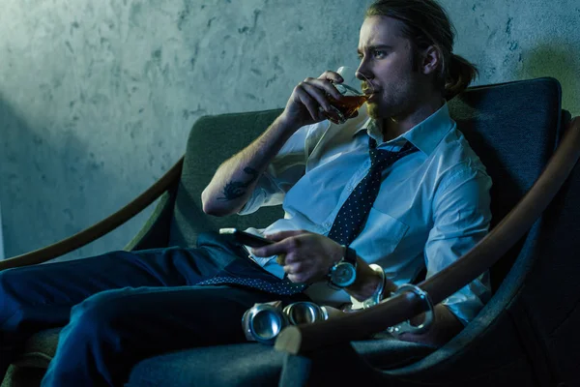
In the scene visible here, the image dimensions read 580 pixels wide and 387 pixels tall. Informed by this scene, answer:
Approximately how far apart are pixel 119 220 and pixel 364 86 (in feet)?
3.05

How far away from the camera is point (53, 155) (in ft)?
11.4

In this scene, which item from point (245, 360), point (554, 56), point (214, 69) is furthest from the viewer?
point (214, 69)

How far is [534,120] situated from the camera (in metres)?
1.58

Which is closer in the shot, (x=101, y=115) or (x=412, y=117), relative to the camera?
(x=412, y=117)

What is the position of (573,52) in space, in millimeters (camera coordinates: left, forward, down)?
(-669, 1794, -332)

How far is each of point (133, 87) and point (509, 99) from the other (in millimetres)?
1796

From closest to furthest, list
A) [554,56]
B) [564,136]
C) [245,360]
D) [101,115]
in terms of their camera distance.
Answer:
[245,360]
[564,136]
[554,56]
[101,115]

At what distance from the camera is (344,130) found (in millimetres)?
1854

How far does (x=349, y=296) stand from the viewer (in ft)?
5.28

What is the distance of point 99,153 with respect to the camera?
3248mm

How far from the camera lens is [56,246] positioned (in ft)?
6.89

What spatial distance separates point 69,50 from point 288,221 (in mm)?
1936

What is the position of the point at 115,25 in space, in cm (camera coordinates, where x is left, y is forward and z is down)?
(71, 309, -68)

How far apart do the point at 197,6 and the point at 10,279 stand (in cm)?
138

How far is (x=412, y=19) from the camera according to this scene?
1714 mm

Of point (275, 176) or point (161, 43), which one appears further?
point (161, 43)

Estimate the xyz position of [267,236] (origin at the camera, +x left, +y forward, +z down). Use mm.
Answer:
(39, 1314, 74)

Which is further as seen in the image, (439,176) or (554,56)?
(554,56)

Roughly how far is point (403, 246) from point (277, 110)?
698mm

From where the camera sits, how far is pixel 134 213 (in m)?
2.31

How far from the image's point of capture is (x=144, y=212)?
9.98 ft

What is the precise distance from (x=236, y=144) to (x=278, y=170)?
0.32 m
